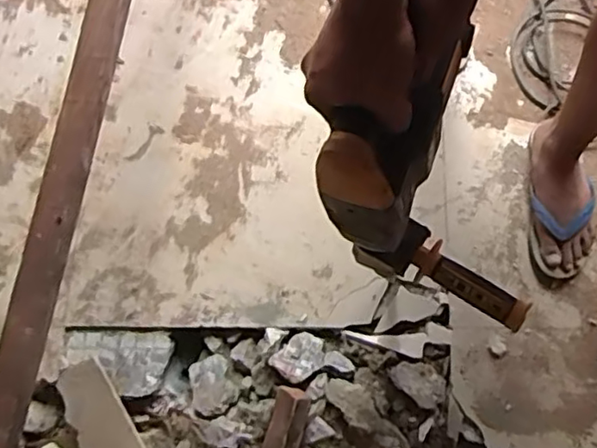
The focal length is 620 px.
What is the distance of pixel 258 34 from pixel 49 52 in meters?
0.382

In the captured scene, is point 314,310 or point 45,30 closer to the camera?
point 314,310

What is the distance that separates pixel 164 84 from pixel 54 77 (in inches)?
7.63

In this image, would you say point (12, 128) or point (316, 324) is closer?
point (316, 324)

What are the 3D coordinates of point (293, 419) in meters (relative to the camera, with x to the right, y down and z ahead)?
(-0.005, 0.286, 0.918)

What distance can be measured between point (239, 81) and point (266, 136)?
123 mm

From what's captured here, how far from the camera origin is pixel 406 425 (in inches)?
36.20

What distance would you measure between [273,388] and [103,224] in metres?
0.400

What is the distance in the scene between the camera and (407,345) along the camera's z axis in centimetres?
95.7

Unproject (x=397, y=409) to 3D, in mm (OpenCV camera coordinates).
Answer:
(151, 280, 925)

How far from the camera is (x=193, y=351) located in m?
1.045

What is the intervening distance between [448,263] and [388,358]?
332 millimetres

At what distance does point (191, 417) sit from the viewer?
1.003 m

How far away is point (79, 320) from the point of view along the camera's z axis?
1033mm

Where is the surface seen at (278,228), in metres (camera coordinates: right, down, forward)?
(-0.030, 0.008, 1.036)

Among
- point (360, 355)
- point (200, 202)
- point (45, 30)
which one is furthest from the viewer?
point (45, 30)

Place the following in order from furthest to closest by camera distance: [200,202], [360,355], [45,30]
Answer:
[45,30] → [200,202] → [360,355]

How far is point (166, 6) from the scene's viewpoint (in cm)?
119.1

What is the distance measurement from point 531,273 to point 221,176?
1.775ft

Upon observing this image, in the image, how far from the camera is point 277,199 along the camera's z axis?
1047 mm

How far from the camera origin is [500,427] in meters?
0.912

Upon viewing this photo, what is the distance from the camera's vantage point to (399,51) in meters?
0.403
